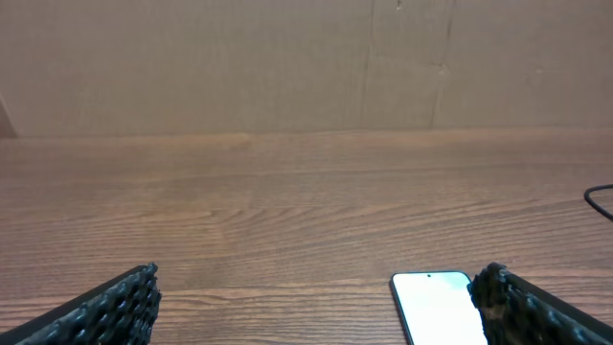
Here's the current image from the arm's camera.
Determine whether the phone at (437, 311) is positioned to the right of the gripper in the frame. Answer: Yes.
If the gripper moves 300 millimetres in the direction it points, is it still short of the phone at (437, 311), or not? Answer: No.
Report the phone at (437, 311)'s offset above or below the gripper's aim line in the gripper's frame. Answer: 154 millimetres down.
